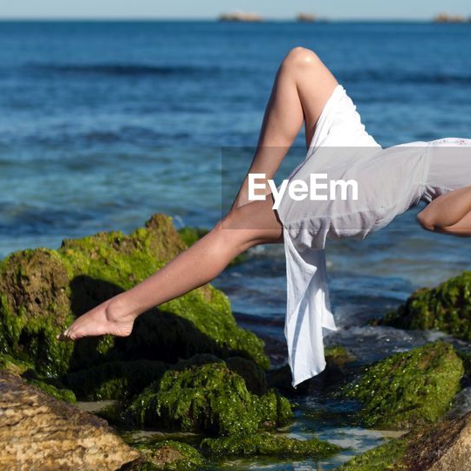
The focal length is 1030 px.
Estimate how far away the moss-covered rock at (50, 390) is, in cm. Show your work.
Endpoints: (23, 378), (76, 398)
Real size ≈ 32.4 cm
Apparent size = sqrt((76 - 23)^2 + (398 - 378)^2) = 57 px
Depth = focal length * real size / apparent size = 1030 * 32.4 / 57 = 585.5 cm
